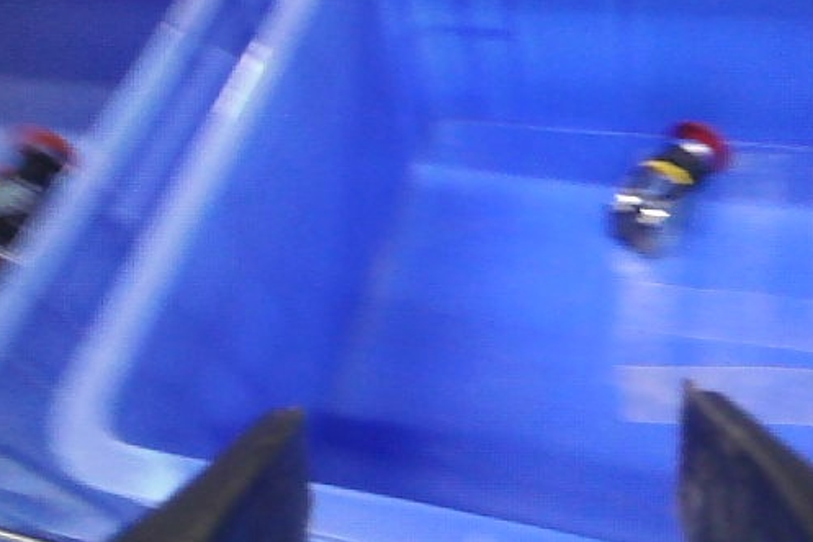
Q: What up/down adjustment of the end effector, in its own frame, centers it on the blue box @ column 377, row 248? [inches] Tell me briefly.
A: Shift 3.9 in down.
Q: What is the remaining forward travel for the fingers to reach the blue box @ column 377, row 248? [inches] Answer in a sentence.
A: Along the gripper's pointing direction, the blue box @ column 377, row 248 lies ahead of the fingertips by 13.4 in.
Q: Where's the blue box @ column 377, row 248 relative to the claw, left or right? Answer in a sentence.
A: The side of the gripper that the blue box @ column 377, row 248 is on is the left.
